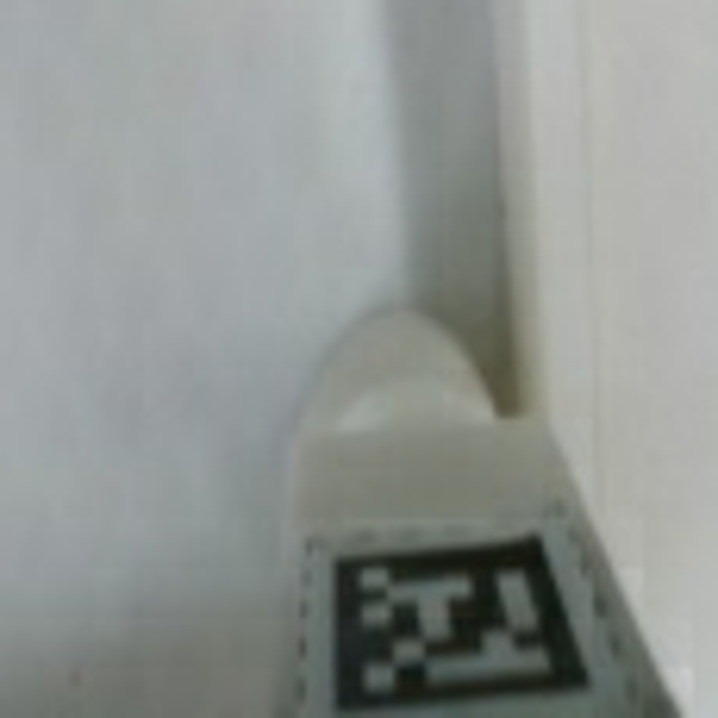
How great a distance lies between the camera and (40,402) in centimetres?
15.1

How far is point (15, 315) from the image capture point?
149 mm

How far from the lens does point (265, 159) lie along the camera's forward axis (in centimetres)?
14.9

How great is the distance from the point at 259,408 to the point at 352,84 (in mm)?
31

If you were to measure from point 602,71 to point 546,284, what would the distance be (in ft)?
0.053

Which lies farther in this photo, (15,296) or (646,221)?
(15,296)

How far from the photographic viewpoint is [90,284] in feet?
0.491

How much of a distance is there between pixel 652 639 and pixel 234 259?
6.9 cm

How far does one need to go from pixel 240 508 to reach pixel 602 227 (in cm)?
6.3

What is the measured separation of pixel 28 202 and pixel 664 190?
9.0 centimetres

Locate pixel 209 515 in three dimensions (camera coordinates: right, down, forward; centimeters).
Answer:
(-2.3, 1.4, 15.5)

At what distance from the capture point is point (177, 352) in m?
0.152

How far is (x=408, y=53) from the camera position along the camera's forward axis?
14.8cm

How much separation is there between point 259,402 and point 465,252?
1.36 inches

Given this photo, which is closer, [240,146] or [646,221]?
[646,221]

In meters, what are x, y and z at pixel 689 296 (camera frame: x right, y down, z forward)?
(0.043, -0.005, 0.127)

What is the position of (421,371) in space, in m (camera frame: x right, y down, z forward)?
(0.008, 0.001, 0.130)

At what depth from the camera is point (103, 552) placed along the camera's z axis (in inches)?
6.10

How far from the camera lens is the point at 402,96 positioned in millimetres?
149

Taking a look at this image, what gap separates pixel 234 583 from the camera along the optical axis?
15.7cm
